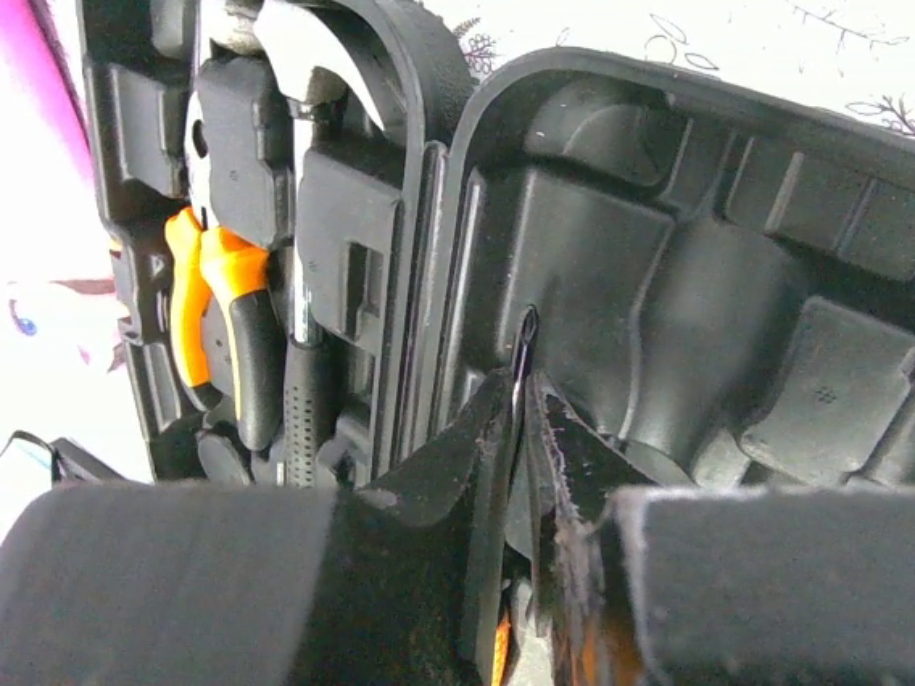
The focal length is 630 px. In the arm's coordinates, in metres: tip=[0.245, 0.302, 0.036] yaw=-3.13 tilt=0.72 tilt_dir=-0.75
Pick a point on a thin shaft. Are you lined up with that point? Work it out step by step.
Thin shaft: at (525, 342)
Spot straight below the gripper: (546, 363)
Gap right in the image ≈ -0.002 m
Gap up in the image ≈ 0.008 m
Image right, in the arm's axes = (cos(yaw), sin(yaw)) = (cos(-3.13), sin(-3.13)) = (-1.000, -0.012)
Image up, in the arm's axes = (-sin(yaw), cos(yaw)) = (0.012, -1.000)
Move = gap right × image right + gap up × image up = -0.002 × (-1.000, -0.012) + 0.008 × (0.012, -1.000) = (0.002, -0.008) m
New position = tip + move = (0.245, 0.302) + (0.002, -0.008) = (0.247, 0.294) m
Length of the move = √(0.002² + (-0.008)²) = 0.008 m
Lined up (within 0.02 m)? 0.008 < 0.02, so yes
